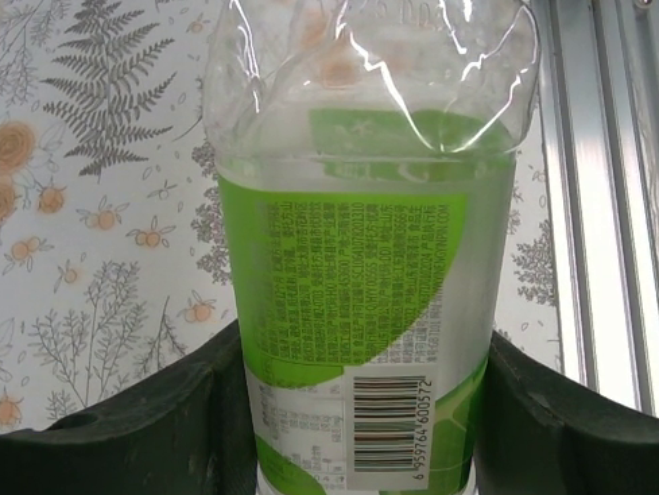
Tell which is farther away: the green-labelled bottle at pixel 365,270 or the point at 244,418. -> It's the point at 244,418.
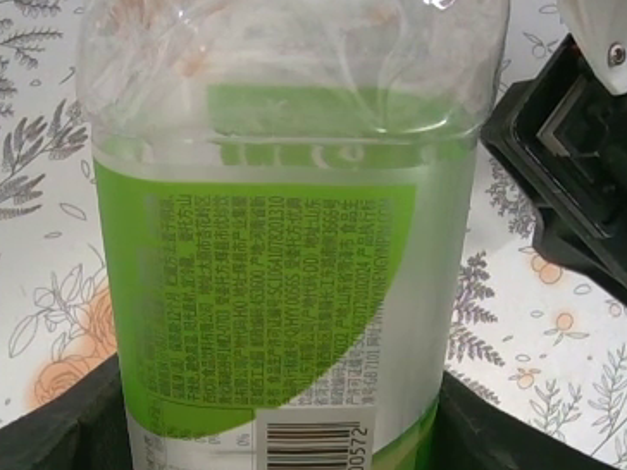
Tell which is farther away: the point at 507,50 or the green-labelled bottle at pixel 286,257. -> It's the point at 507,50.
